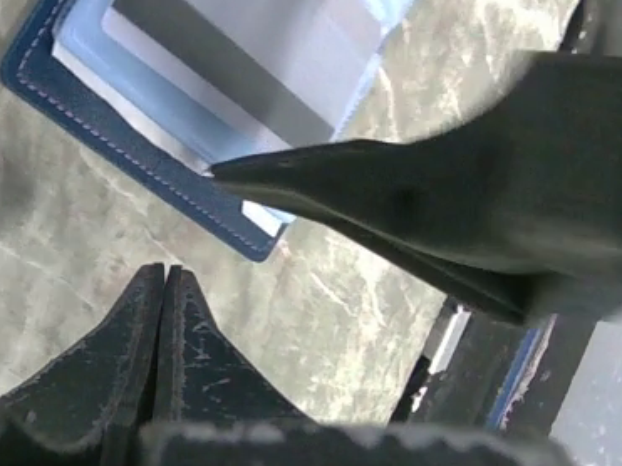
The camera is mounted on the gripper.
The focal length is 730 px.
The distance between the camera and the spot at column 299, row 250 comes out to two hundred forty millimetres.
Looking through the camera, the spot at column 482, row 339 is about three hundred thirty-two millimetres away.
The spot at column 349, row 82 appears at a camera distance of two hundred twenty-one millimetres.
